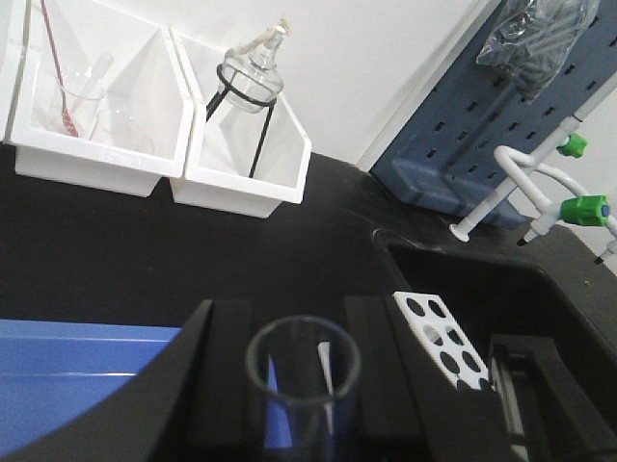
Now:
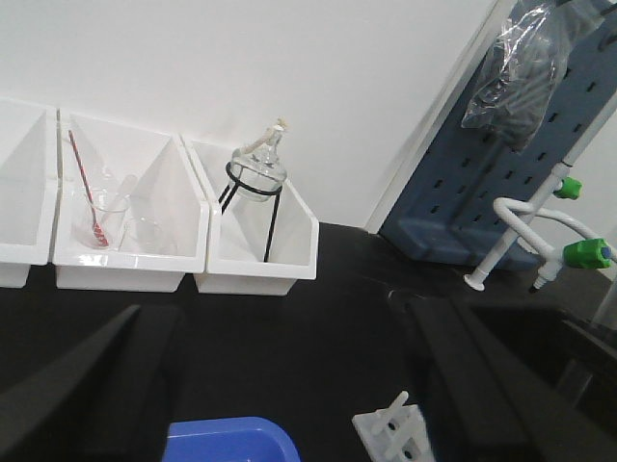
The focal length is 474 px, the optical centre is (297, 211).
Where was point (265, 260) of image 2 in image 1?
[250, 176]
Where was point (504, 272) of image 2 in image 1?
[489, 227]
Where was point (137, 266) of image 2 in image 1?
[106, 159]
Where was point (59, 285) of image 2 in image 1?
[18, 170]
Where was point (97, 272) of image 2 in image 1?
[63, 161]
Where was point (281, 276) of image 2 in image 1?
[266, 195]
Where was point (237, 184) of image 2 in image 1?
[228, 88]
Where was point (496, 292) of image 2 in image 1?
[479, 245]
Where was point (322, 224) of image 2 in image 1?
[313, 154]
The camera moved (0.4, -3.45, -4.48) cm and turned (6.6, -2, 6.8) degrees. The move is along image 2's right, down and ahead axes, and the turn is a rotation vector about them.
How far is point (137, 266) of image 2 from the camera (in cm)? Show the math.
Match in image 1: (106, 159)
Lens distortion: small
Without the rotation = (106, 159) rotated by (-6.6, 2, -6.8) degrees = (124, 236)
Parallax in y = 236 - 266 = -30 px
Pixels from centre = 236 - 211 = 25 px
Depth = (focal length · move down - pixels from centre · move ahead) / parallax = (474 · (-3.45) - 25 · (-4.48)) / (-30) = (-1635.3 - (-112)) / (-30) = -1523.3 / (-30) = 50.8 cm
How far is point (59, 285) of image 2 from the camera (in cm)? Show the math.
Match in image 1: (18, 170)
Lens distortion: small
Without the rotation = (18, 170) rotated by (-6.6, 2, -6.8) degrees = (40, 257)
Parallax in y = 257 - 285 = -28 px
Pixels from centre = 257 - 211 = 46 px
Depth = (focal length · move down - pixels from centre · move ahead) / parallax = (474 · (-3.45) - 46 · (-4.48)) / (-28) = (-1635.3 - (-206.08)) / (-28) = -1429.22 / (-28) = 51.0 cm
